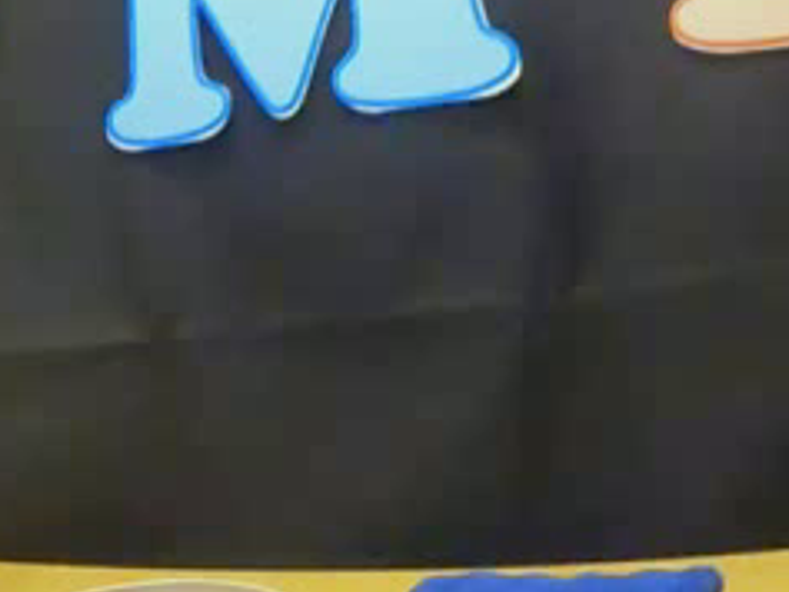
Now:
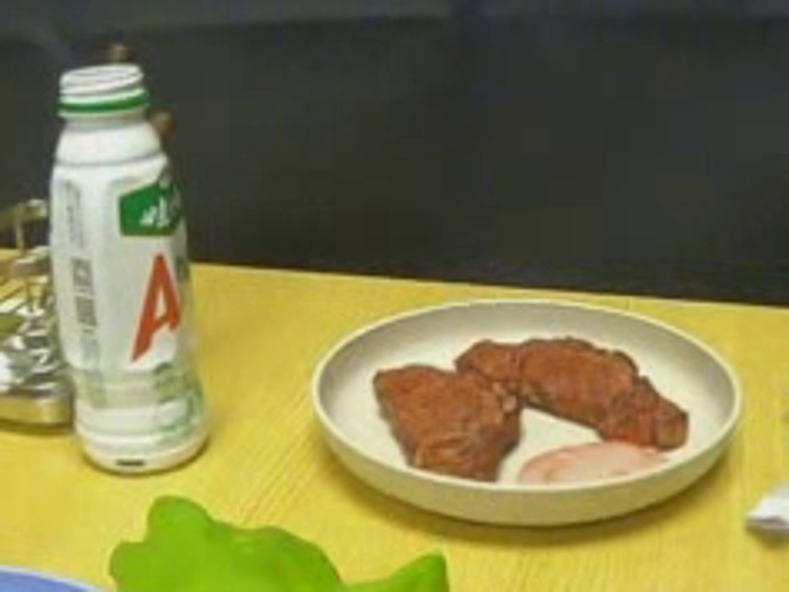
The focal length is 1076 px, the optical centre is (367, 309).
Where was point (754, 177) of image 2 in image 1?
[410, 454]
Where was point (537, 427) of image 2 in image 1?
out of view
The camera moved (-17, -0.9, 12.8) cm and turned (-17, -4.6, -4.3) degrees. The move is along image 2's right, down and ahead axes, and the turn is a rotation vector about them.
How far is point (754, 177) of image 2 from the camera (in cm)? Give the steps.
Same point in image 1: (410, 454)
Lens distortion: too large to triangulate
Depth ≈ 71.6 cm
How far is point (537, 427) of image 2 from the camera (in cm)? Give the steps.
Same point in image 1: out of view, so can't triangulate
Depth ≈ 52.4 cm
